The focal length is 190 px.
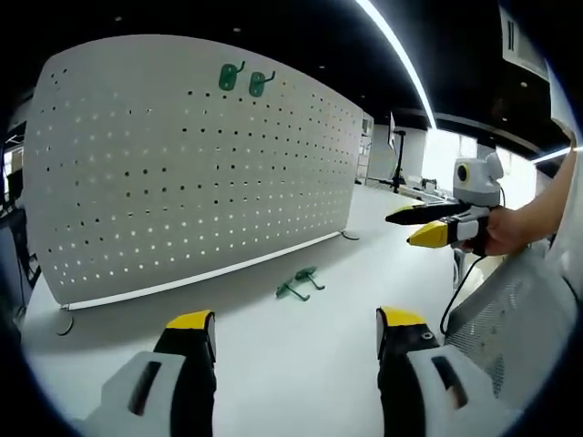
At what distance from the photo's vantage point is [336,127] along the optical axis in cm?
40.1

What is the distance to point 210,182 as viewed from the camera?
253 mm

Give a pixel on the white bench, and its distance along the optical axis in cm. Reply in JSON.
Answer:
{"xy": [301, 355], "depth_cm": 18.3}

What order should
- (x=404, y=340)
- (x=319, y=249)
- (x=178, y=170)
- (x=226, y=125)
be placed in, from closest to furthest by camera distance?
(x=404, y=340)
(x=178, y=170)
(x=226, y=125)
(x=319, y=249)

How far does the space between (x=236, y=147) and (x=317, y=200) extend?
233 millimetres

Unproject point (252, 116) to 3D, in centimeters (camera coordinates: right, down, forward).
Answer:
(-6.3, -16.2, 26.0)

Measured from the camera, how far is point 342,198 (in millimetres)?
510

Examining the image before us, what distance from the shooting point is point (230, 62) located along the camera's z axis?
19.6cm

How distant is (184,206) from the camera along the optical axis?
0.23 metres

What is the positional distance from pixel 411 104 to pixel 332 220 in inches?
192.08

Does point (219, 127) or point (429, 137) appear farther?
point (429, 137)

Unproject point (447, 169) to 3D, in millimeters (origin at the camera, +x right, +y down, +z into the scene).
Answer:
(4084, -1400, 3755)

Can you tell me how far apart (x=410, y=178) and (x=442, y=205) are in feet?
12.93

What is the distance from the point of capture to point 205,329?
81 mm

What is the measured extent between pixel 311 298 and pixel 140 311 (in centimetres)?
26.2

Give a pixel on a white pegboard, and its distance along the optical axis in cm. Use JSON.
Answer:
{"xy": [191, 182], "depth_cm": 23.2}

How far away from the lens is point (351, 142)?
0.46 m

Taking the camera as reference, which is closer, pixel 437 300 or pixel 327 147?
pixel 437 300

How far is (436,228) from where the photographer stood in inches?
6.47
